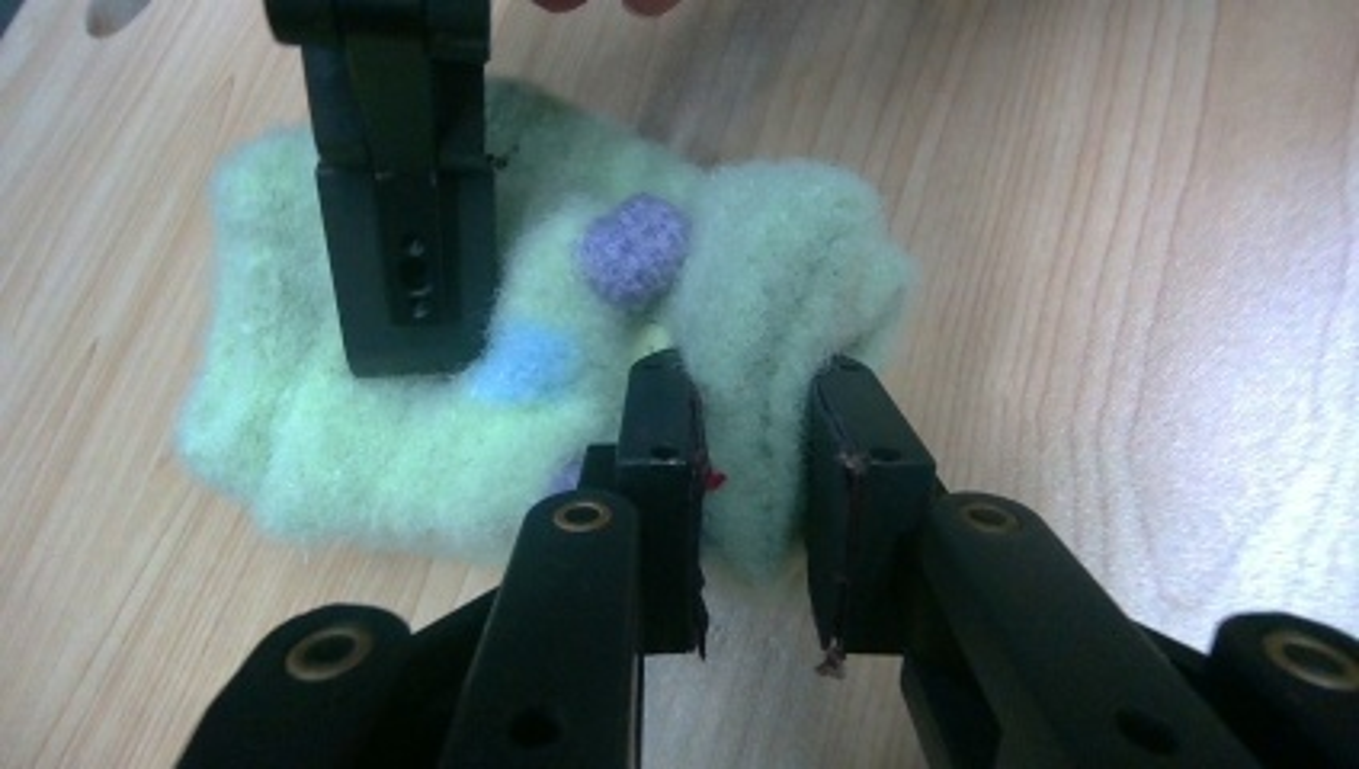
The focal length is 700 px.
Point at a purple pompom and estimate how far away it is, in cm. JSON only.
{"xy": [636, 248], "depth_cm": 9.9}
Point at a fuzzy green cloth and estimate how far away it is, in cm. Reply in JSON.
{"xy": [376, 463], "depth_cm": 10.7}
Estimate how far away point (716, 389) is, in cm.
9.4
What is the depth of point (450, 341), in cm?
10.1
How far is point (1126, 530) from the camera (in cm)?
10.4
